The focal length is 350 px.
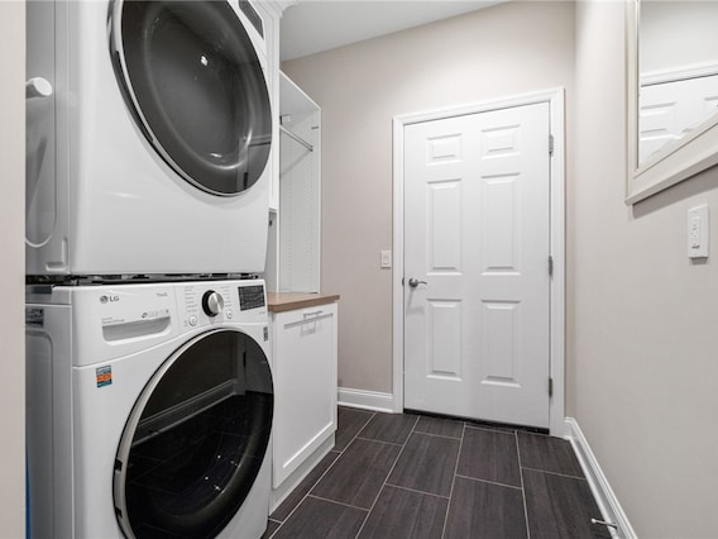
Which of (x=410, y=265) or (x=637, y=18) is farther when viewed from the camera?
(x=410, y=265)

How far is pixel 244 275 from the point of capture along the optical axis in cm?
123

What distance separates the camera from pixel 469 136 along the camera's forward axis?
230cm

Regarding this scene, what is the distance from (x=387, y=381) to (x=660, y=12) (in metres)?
2.18

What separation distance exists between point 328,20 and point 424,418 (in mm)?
2708

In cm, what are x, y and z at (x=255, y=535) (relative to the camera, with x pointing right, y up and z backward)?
(-35, -89, -117)

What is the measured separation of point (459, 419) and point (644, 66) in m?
2.00

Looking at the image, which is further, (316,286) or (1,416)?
(316,286)

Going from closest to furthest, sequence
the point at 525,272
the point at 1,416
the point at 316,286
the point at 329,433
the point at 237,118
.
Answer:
the point at 1,416, the point at 237,118, the point at 329,433, the point at 525,272, the point at 316,286

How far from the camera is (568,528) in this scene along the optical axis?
1353 mm

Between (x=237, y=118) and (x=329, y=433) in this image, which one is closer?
(x=237, y=118)

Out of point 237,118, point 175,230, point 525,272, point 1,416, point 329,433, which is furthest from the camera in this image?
point 525,272

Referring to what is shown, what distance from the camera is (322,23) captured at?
2357mm

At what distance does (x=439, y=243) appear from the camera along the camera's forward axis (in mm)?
2356

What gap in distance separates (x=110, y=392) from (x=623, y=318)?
156 cm

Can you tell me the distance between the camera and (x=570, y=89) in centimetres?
213

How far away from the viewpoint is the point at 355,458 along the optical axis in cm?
181

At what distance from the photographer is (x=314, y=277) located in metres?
2.64

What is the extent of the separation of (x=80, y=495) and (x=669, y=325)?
141 cm

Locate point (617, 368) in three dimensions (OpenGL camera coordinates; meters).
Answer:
(0.95, -0.37, -1.34)

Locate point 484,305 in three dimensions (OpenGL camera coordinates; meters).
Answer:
(0.79, -0.23, -2.26)

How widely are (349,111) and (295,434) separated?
2171 mm

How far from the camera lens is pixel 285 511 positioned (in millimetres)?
1393
